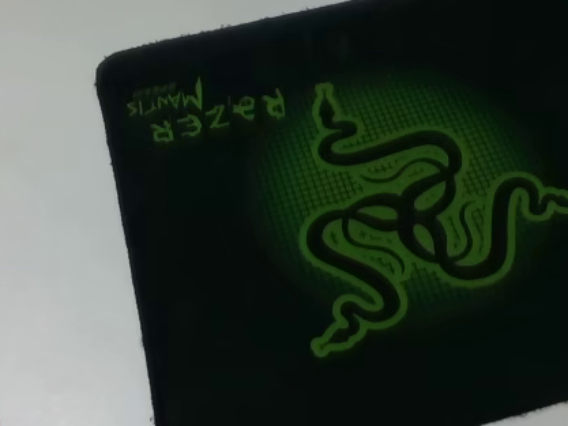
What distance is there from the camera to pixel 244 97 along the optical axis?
0.44 meters

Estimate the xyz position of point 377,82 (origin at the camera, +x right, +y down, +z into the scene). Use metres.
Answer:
(0.051, -0.071, 0.443)

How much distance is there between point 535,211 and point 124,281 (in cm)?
20.0

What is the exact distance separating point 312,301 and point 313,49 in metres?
0.15

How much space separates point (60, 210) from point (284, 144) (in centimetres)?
11.6

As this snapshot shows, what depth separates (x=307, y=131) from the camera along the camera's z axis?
42.8 centimetres

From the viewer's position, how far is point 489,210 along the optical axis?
0.40 meters

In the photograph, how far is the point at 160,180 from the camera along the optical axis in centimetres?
41.8

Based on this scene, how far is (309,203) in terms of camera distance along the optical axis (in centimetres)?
40.7

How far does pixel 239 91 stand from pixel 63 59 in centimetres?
10.2

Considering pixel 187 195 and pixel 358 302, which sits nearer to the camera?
pixel 358 302

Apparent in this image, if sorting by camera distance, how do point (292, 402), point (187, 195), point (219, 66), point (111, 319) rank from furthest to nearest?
point (219, 66) → point (187, 195) → point (111, 319) → point (292, 402)

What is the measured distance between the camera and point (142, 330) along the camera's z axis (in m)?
0.38

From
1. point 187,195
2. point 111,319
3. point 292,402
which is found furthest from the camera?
point 187,195

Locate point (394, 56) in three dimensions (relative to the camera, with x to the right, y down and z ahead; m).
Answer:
(0.061, -0.086, 0.452)

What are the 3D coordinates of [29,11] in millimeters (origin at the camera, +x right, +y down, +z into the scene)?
(-147, -116, 482)

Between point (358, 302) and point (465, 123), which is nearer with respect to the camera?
point (358, 302)

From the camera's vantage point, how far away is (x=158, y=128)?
1.424 ft

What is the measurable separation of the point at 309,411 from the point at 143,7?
0.840 ft

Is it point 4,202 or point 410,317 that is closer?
point 410,317

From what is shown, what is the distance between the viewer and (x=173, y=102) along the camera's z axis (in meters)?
0.44

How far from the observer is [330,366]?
36.4 centimetres

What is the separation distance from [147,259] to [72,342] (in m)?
0.05
